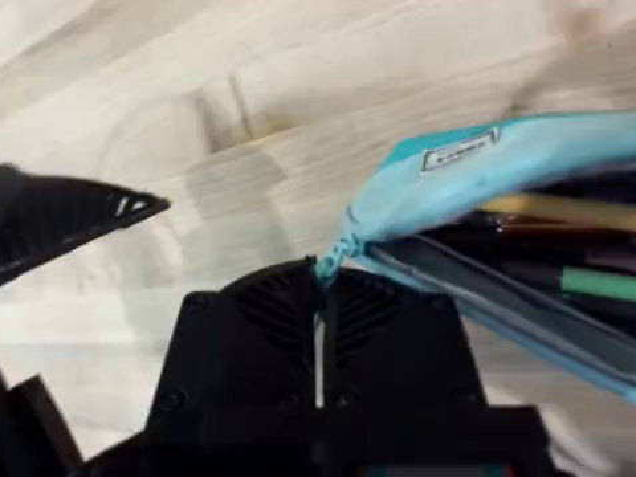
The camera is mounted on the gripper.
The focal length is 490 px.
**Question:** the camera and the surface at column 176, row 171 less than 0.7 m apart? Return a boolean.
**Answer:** true

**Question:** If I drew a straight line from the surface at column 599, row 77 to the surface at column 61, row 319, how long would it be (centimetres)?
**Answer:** 48.0 cm

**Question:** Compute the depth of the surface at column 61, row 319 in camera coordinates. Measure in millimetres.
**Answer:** 472 mm

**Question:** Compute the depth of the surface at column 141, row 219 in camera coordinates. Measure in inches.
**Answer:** 9.0 in

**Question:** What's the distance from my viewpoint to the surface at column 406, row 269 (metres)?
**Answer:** 0.204 m

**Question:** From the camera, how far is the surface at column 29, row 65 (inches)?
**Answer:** 17.0 in

